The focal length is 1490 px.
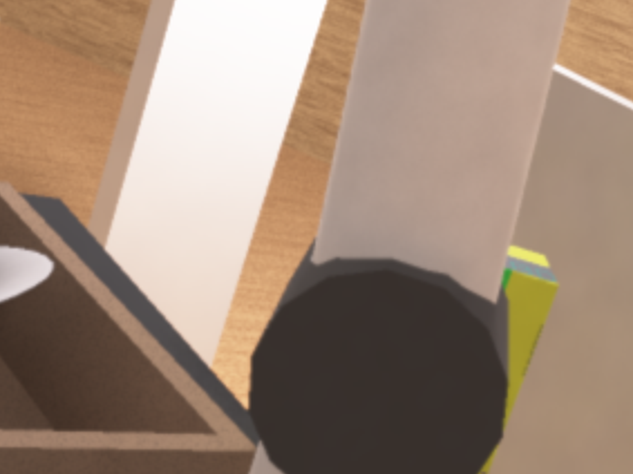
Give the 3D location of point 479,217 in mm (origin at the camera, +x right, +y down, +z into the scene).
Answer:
(46, -5, 420)

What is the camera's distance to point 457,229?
0.42 meters

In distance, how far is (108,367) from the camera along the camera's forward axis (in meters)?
0.69

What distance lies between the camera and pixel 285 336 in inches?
16.45

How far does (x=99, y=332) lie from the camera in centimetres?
70.0

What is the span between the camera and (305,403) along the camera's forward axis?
0.42 m

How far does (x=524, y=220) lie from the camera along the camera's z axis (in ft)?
3.32

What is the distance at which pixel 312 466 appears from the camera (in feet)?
1.40

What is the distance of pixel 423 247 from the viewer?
41.9 centimetres

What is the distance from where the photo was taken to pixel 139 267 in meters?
2.25
